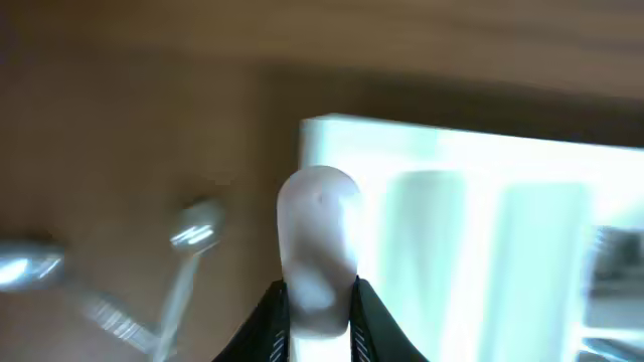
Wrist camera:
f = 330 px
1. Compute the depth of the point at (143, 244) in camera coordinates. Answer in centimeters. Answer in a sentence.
The distance from the camera to the point at (143, 244) is 22 centimeters.
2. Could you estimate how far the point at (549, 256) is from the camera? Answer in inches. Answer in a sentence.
Along the camera's viewing axis, the point at (549, 256) is 9 inches out.
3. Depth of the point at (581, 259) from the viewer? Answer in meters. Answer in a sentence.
In camera coordinates, the point at (581, 259) has a depth of 0.20 meters.
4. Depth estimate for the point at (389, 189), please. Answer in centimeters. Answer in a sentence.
The point at (389, 189) appears at a camera distance of 23 centimeters.
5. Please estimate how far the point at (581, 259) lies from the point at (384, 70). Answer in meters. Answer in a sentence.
The actual distance between the point at (581, 259) and the point at (384, 70) is close to 0.17 meters.
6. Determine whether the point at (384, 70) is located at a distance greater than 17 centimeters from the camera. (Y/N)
Y.
